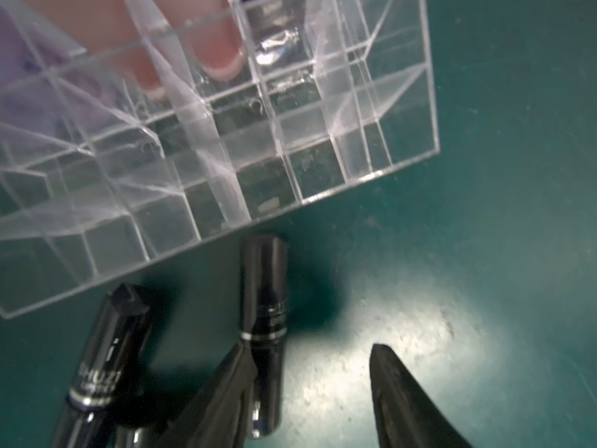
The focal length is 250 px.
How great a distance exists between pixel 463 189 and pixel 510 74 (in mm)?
55

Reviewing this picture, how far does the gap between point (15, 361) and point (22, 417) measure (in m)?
0.02

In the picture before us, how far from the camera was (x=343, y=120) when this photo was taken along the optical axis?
112mm

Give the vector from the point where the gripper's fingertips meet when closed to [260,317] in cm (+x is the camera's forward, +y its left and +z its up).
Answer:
(0.3, 2.0, 1.4)

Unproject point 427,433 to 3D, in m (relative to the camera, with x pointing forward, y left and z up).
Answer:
(0.056, -0.029, -0.044)

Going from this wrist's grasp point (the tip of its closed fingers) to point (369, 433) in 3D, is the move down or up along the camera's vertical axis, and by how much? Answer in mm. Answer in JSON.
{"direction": "down", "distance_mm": 46}

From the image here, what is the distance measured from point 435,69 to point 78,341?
19.6cm

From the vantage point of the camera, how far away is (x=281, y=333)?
0.10 metres

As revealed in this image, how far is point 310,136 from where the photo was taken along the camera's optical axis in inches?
4.42

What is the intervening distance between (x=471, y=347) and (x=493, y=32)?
14.0 centimetres

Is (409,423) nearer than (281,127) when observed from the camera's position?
Yes

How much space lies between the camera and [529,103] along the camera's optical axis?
0.11 metres

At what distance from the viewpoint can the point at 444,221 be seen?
0.12m

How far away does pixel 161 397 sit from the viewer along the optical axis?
117 mm

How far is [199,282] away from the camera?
116 millimetres

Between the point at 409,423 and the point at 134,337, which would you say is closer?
the point at 409,423

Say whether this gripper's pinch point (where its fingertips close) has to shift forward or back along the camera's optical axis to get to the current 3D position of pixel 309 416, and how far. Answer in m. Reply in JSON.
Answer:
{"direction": "forward", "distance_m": 0.023}

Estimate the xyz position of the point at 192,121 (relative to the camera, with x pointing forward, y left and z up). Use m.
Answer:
(0.111, 0.046, 0.042)

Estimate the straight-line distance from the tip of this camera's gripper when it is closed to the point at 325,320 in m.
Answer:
0.02

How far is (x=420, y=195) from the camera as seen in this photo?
0.11 m

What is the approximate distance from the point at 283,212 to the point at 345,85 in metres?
0.06

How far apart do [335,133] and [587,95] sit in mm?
124

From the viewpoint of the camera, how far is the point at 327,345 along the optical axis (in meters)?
0.12

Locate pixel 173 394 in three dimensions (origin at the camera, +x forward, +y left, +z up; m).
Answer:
(0.119, 0.056, -0.073)
